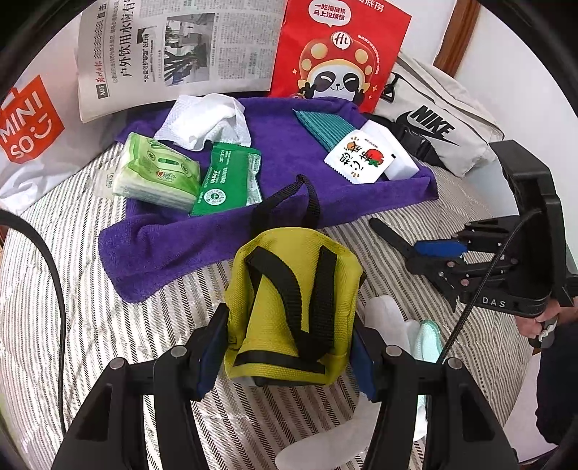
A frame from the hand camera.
**Find the depth of the striped bed near (x=108, y=325).
A. 21 cm B. 12 cm**
B.

**I need to know which is nearer the camera, the purple towel near (x=289, y=174) or the yellow pouch near (x=293, y=307).
A. the purple towel B. the yellow pouch**
B.

**Give the 3D distance separating the dark green wipes packet near (x=228, y=181) and the crumpled white tissue near (x=206, y=121).
A. 10 cm B. 15 cm**
A.

**Based on this photo, what's the distance between the light green tissue pack near (x=159, y=177) and the purple towel near (x=289, y=174)?
A. 5 cm B. 8 cm C. 13 cm**
C.

**Tell me if the teal ribbed cloth near (x=322, y=127) is beyond 13 cm from the camera.
A. No B. Yes**
B.

